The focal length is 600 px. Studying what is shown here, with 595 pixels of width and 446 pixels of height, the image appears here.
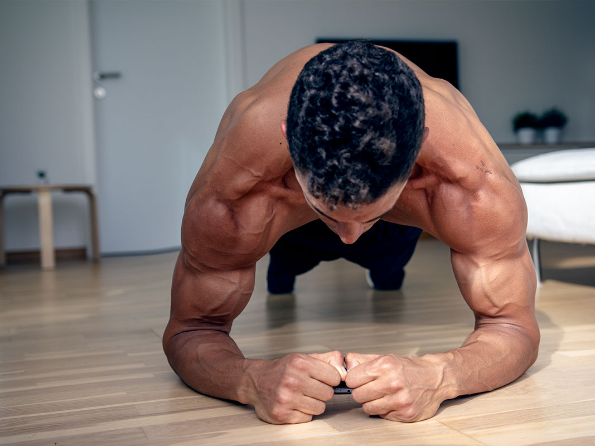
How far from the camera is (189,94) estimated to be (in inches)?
173

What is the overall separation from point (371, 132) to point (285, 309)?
1235 mm

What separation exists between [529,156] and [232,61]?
261 centimetres

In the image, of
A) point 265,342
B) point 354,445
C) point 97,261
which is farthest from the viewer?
point 97,261

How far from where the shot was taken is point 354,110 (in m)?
0.60

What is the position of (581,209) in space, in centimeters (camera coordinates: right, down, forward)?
(82, -4, 174)

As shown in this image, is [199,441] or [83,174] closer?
[199,441]

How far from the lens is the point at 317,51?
1.05 meters

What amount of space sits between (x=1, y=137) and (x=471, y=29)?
12.3 feet

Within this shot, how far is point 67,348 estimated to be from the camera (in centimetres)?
135

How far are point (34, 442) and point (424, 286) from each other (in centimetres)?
163

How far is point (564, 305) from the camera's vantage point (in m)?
1.67

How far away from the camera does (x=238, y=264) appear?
1.00 m

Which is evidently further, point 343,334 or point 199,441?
point 343,334

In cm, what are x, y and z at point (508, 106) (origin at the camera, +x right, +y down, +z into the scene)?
(182, -100, 520)

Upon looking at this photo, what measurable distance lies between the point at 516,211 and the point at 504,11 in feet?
15.8

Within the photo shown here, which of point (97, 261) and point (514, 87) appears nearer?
point (97, 261)

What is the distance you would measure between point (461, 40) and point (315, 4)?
131 centimetres

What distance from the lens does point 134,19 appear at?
4186 millimetres

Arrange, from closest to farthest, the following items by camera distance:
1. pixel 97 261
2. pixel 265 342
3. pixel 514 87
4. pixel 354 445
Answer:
pixel 354 445 < pixel 265 342 < pixel 97 261 < pixel 514 87

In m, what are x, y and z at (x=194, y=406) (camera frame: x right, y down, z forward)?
(-0.15, 0.27, 0.89)

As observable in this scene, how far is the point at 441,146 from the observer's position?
0.91 metres

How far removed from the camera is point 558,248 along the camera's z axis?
3392 mm
